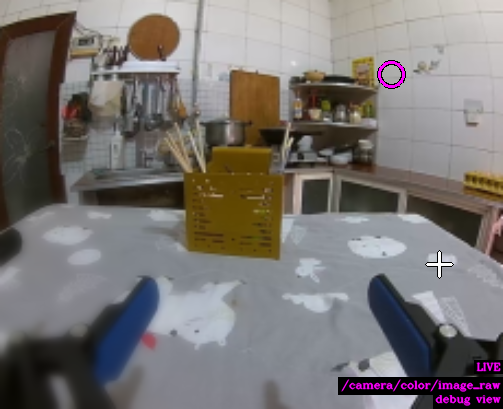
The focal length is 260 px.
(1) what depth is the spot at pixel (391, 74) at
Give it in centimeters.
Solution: 163.6 centimetres
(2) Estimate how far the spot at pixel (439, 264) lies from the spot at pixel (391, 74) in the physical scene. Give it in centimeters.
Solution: 191.0 centimetres
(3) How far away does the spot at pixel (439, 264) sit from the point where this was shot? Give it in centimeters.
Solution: 33.1 centimetres
